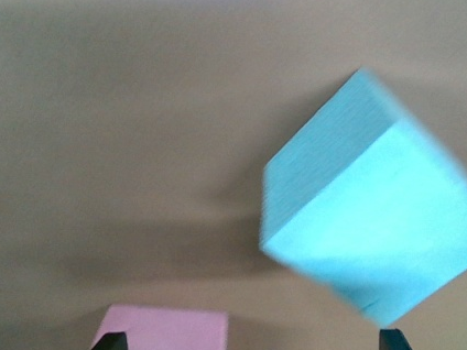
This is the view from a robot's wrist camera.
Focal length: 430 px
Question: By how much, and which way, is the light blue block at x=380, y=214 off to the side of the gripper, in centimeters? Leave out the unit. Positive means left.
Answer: -4.0

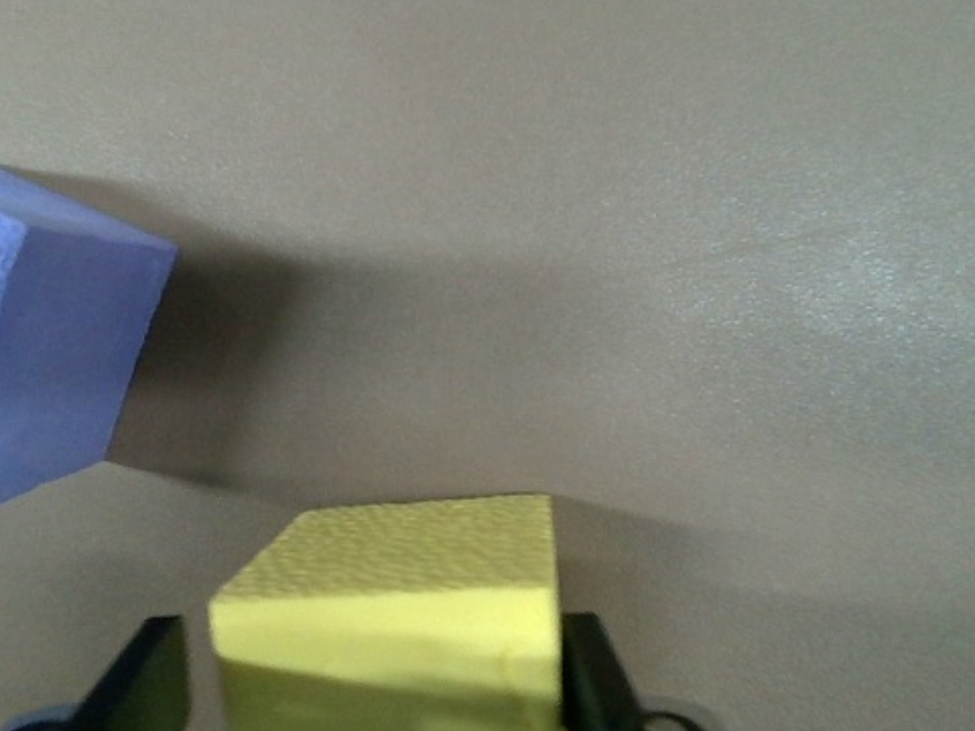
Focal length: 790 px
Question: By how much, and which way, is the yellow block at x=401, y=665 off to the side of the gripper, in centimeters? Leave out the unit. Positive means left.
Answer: -0.7

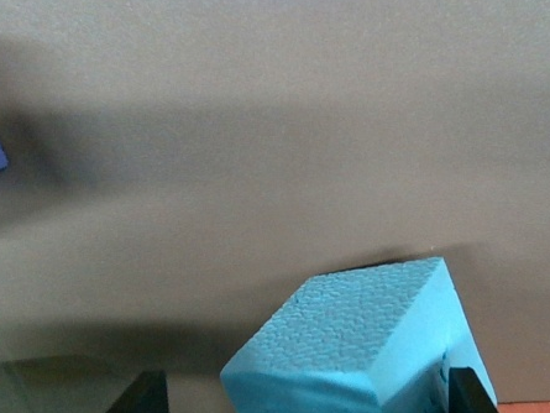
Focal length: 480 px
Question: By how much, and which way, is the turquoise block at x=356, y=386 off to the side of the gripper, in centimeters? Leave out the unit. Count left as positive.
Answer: -1.4

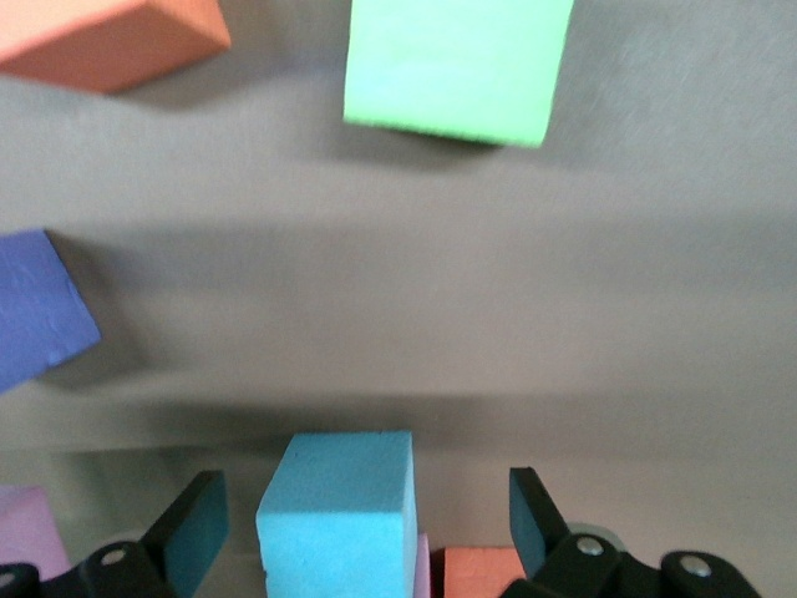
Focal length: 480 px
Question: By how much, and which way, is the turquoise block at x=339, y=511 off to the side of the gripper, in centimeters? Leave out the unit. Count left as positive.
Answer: 1.2

